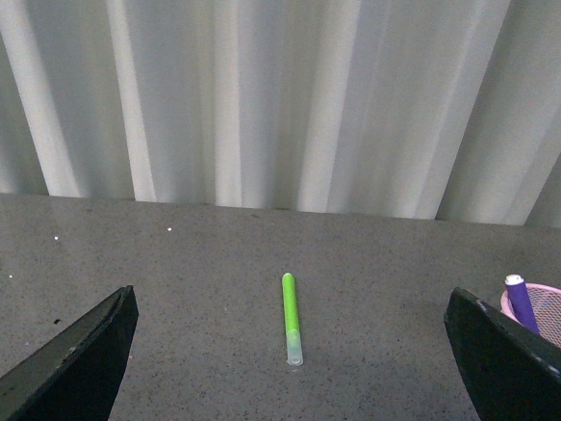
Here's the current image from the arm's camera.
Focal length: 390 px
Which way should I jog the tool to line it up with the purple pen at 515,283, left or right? It's right for the purple pen at 515,283.
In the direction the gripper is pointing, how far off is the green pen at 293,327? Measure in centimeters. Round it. Something like 24cm.
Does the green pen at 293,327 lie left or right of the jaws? Right.
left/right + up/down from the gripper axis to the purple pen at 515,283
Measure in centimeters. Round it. Move the gripper 24cm to the right and 16cm down.
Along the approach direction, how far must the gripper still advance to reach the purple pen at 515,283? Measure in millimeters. Close to 200mm.
